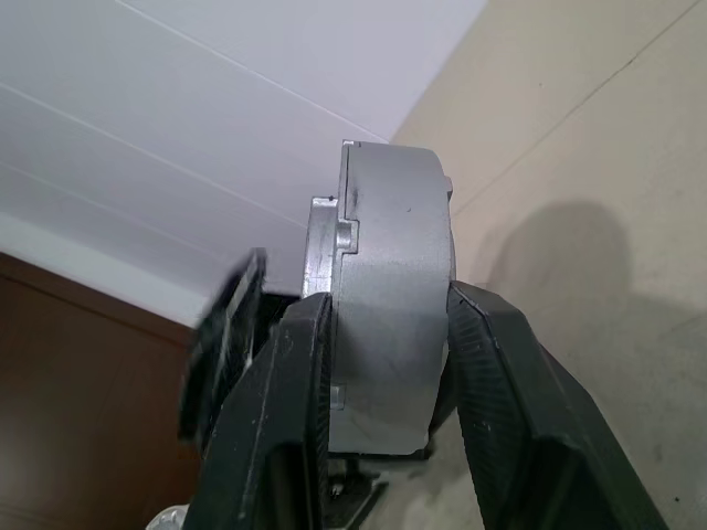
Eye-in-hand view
Operator: Please tell me the depth of the spot at (350, 263) as seen from the camera.
[a] 51 mm
[b] 95 mm
[c] 27 mm
[d] 179 mm
Robot: b
Operator: the housing at (393, 298) vs the spot at (352, 448), which is further away
[a] the spot at (352, 448)
[b] the housing at (393, 298)
Robot: a
Operator: Estimate how far from the lens the spot at (382, 157) is.
[a] 121 mm
[b] 246 mm
Robot: a
Operator: what is distance of the spot at (653, 193) to the camera
[a] 172 mm
[b] 97 mm
Robot: a
Operator: Work out how far the spot at (572, 274) is from the camera's viewpoint.
[a] 198 mm
[b] 280 mm
Robot: a
